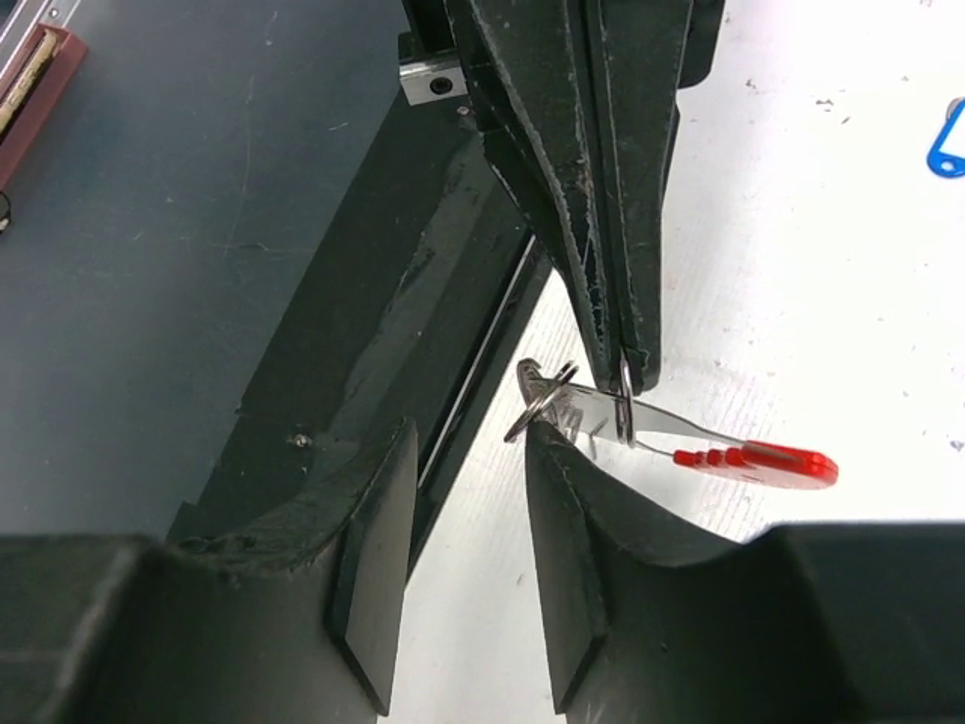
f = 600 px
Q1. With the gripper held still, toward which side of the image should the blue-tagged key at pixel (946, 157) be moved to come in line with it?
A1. left

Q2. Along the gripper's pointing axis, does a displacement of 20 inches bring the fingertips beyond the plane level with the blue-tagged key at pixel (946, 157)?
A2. Yes

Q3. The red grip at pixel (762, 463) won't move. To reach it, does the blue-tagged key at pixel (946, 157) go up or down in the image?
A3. down

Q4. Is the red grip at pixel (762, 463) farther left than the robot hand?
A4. No

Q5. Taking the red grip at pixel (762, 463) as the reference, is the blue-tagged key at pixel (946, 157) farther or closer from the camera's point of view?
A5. farther

